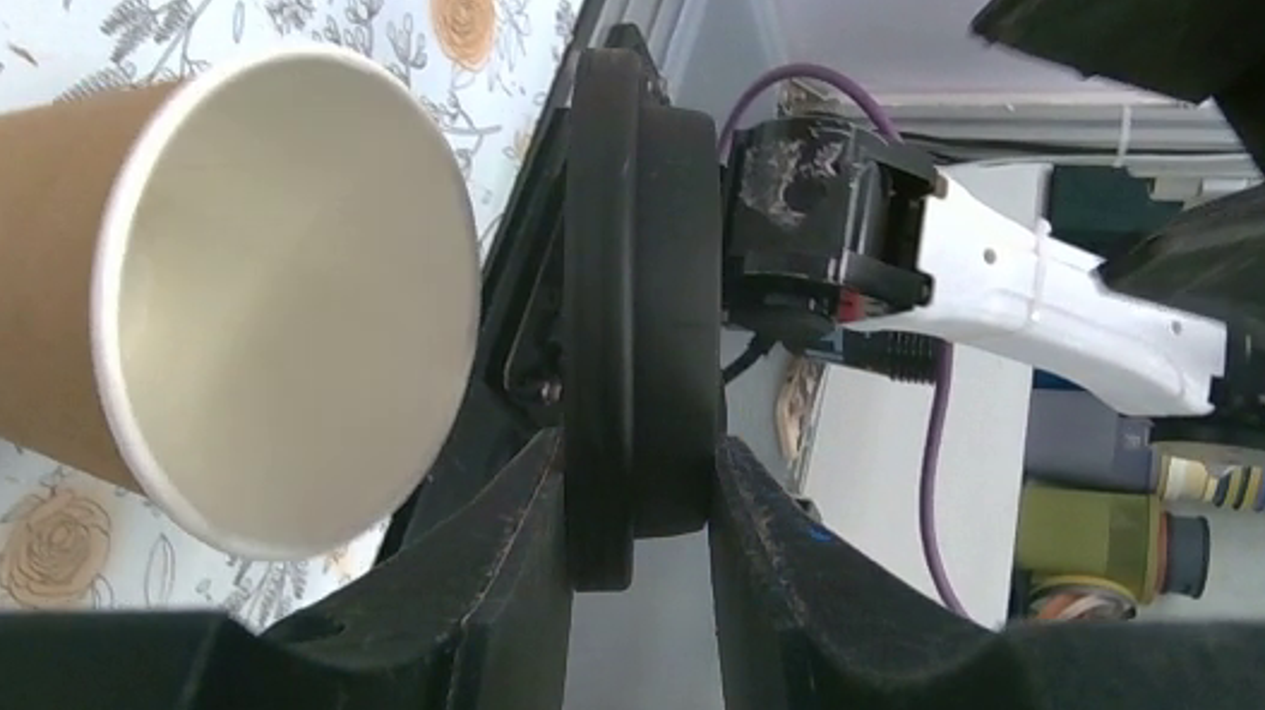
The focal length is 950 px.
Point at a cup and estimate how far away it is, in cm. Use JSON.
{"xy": [200, 289], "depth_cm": 22.2}
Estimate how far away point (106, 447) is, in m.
0.14
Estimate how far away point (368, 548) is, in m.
0.32
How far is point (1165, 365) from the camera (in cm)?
43.5
